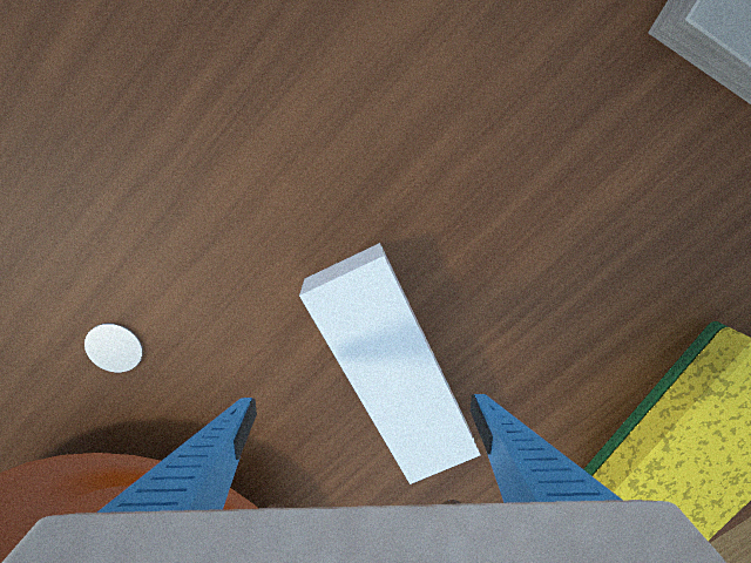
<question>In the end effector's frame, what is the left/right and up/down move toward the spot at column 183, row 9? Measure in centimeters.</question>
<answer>6.5 left, then 13.7 up</answer>
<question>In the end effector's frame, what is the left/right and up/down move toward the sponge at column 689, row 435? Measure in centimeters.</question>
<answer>16.1 right, then 4.7 down</answer>
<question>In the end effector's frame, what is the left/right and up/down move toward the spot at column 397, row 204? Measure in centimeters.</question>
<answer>1.5 right, then 6.5 up</answer>
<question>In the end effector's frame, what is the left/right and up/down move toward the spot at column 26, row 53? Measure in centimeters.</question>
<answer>12.4 left, then 12.2 up</answer>
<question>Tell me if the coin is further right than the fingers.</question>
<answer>nope</answer>
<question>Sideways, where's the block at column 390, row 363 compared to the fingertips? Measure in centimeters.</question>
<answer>1.2 right</answer>
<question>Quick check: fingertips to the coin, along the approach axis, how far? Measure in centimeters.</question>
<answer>4.8</answer>
